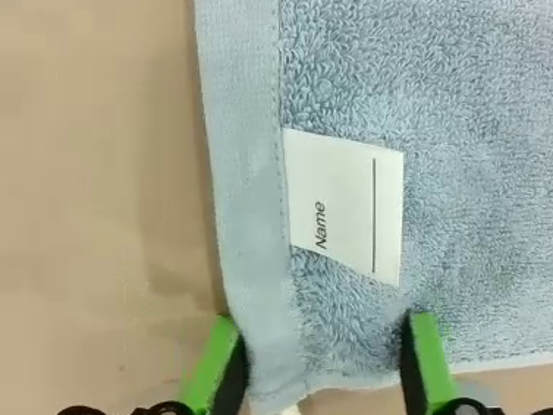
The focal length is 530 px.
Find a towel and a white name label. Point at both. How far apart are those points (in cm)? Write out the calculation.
Towel: at (539, 68), depth ≈ 12.1 cm
White name label: at (343, 204), depth ≈ 13.1 cm
Difference in the image plane ≈ 6.0 cm
Depth difference = 13.1 - 12.1 = 1.0 cm
Straight-line distance = √(difference in the image plane² + depth difference²) = √(6.0² + 1.0²) = 6.1 cm
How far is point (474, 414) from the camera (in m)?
0.100
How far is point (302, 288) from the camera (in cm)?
14.4
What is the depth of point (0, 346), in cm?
14.9
